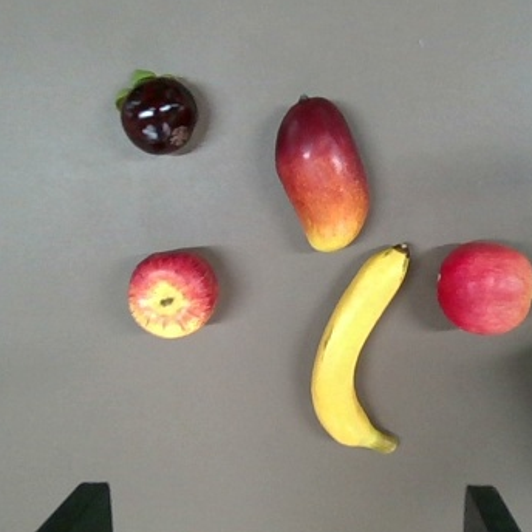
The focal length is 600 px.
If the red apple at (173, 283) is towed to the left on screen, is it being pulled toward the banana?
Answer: No.
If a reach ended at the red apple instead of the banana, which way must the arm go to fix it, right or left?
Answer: Right.
